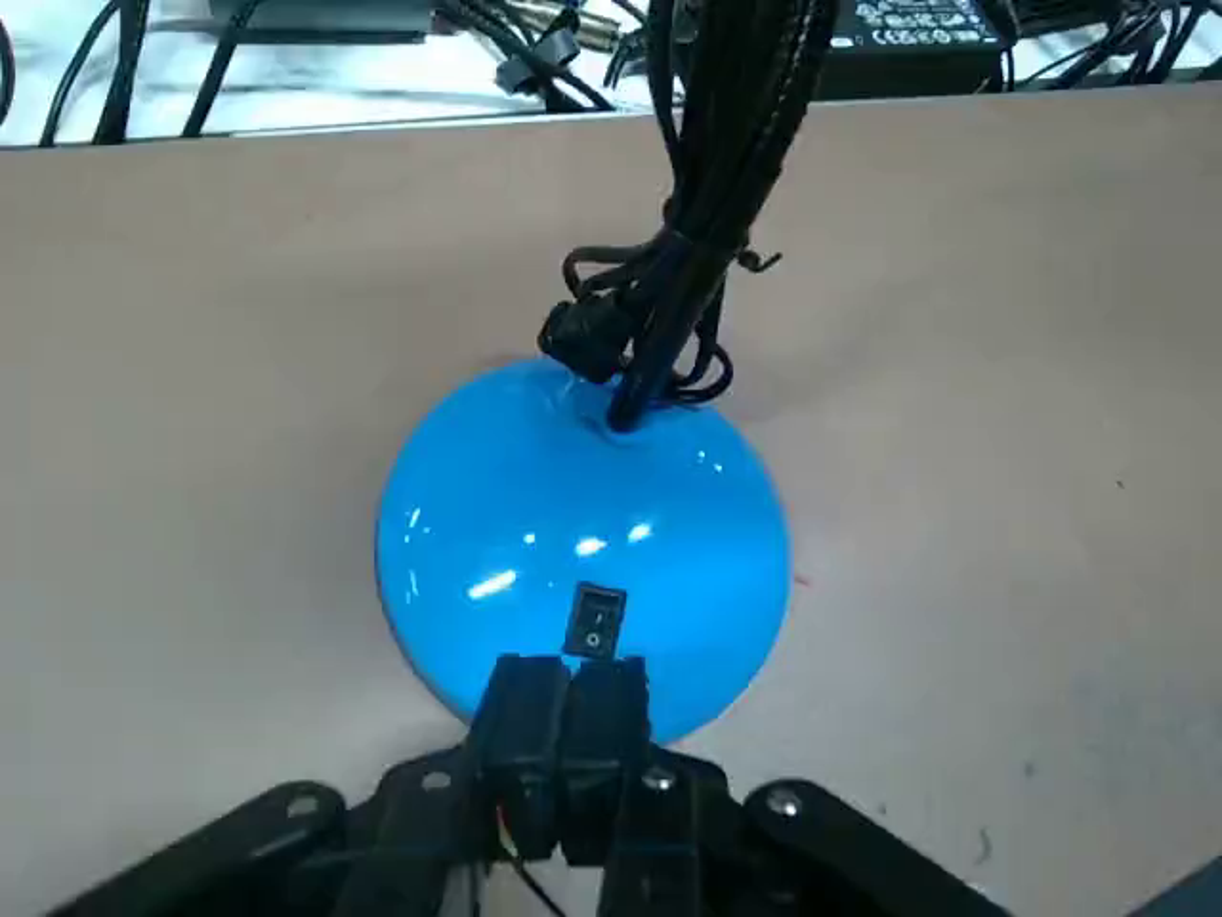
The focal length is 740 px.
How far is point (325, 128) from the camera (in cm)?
31.8
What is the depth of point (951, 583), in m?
0.282
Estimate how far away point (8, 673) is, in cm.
19.9
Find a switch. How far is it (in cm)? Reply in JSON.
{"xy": [598, 623], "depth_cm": 20.7}
